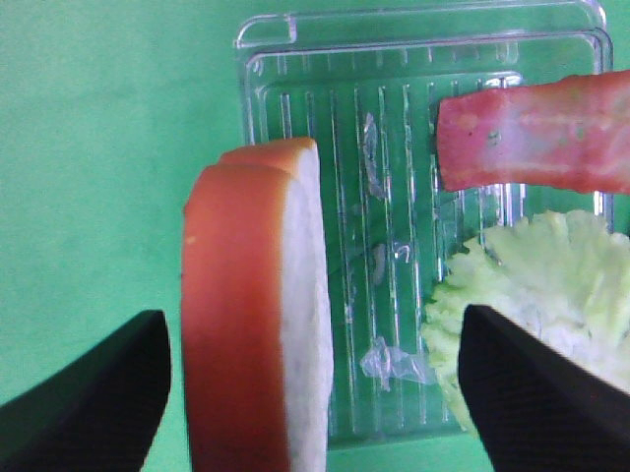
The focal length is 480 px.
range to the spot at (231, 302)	3.5 in
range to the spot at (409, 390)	9.3 in
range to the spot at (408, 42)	8.6 in
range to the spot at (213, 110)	8.4 in
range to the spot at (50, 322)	8.6 in
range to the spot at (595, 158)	7.2 in
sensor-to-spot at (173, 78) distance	8.3 in
